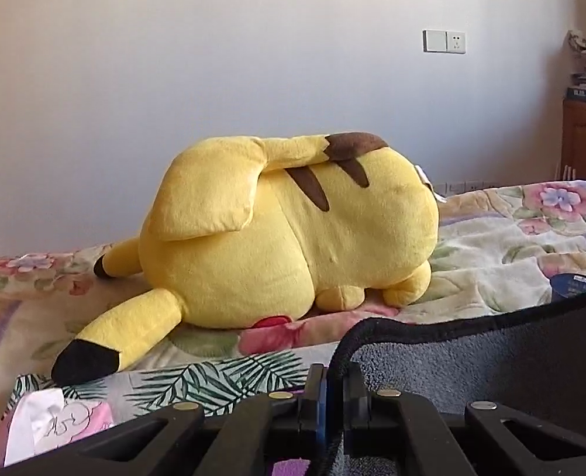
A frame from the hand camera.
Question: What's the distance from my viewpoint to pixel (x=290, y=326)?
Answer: About 0.50 m.

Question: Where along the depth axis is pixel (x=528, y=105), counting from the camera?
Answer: About 1.51 m.

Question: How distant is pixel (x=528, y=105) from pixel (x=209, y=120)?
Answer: About 1.23 m.

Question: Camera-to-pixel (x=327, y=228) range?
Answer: About 0.52 m.

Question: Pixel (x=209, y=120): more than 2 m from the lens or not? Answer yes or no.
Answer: No.

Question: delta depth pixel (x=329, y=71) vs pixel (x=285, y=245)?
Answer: About 0.92 m.

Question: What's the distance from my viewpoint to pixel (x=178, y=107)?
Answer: About 1.40 m.

